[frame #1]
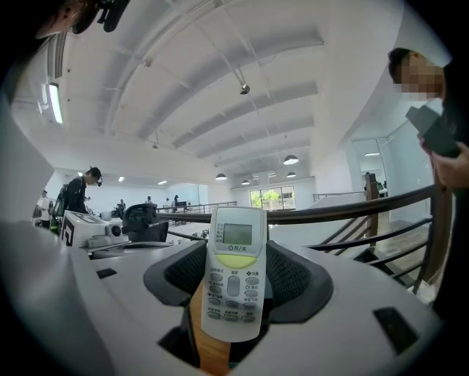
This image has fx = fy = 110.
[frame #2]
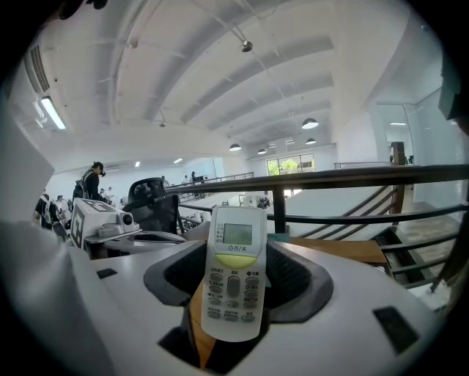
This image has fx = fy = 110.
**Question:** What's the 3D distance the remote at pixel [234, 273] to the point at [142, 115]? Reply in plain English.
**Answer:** ~14.9 feet

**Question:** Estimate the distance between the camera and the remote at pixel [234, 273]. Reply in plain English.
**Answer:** That's 0.3 feet.

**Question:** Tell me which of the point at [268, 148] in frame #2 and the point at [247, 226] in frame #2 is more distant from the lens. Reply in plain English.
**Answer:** The farther one is the point at [268, 148] in frame #2.

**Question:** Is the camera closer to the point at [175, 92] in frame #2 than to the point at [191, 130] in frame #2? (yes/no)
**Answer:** Yes.

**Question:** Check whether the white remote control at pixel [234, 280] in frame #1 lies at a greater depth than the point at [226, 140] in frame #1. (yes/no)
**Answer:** No.

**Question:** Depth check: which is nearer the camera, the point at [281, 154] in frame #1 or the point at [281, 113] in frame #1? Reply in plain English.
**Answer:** Should be the point at [281, 113] in frame #1.

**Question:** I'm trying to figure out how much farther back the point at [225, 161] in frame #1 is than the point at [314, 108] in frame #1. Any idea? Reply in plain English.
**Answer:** 10.3 feet farther.

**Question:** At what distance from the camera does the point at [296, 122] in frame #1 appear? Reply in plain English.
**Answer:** Roughly 10.9 feet.

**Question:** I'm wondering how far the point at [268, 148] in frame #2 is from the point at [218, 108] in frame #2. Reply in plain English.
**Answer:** It's about 11.2 feet.

